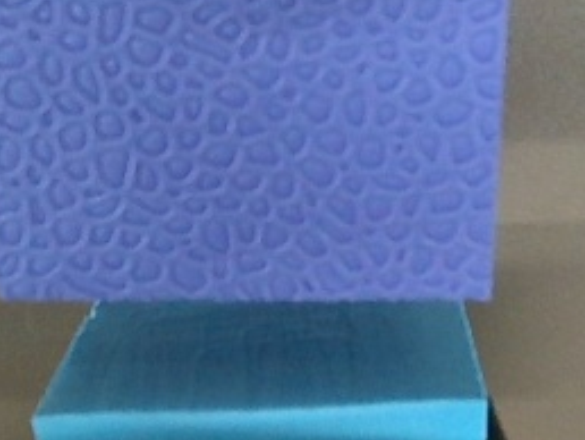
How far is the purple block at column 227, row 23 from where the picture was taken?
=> Maybe 9.4 cm.
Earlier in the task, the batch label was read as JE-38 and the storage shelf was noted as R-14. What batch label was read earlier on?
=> The batch label was read as JE-38.
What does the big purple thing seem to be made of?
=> It seems to be made of foam or soft plastic with a pebbly texture.
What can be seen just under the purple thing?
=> A teal-blue block is just under the purple thing.
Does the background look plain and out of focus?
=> Yes, plain and blurry.
